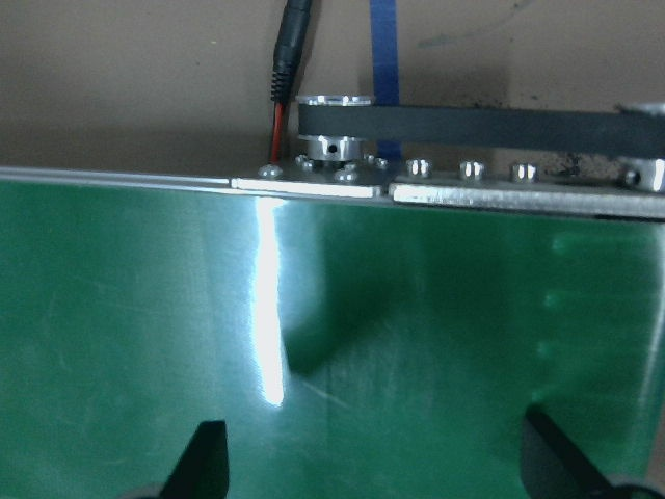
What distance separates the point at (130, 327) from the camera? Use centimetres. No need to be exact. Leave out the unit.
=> 17
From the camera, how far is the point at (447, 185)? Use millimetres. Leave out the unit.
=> 128
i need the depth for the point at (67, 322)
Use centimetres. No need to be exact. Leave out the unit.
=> 18
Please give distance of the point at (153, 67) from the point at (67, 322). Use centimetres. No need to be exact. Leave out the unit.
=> 12
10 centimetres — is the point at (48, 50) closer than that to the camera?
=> No.
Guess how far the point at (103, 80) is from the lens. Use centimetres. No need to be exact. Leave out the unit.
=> 23
